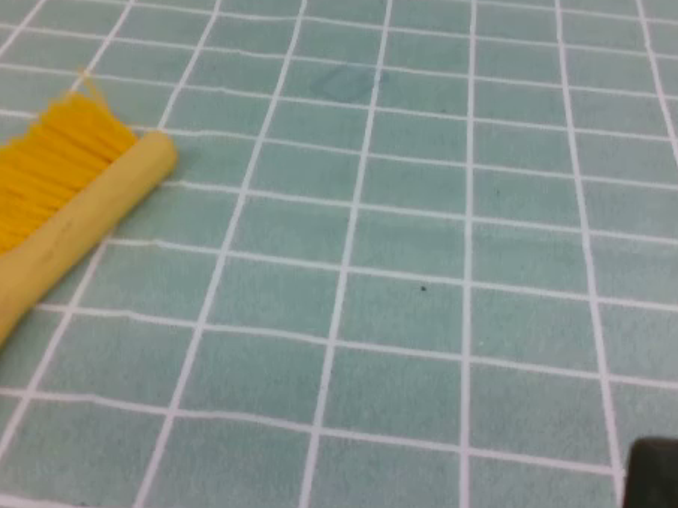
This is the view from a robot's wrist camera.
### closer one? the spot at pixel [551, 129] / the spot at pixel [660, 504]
The spot at pixel [660, 504].

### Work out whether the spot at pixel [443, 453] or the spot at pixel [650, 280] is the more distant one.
The spot at pixel [650, 280].

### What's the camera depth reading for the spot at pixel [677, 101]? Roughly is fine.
18 inches.

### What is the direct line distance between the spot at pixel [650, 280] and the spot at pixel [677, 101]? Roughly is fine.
6 inches.

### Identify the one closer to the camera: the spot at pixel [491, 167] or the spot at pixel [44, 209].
The spot at pixel [44, 209].

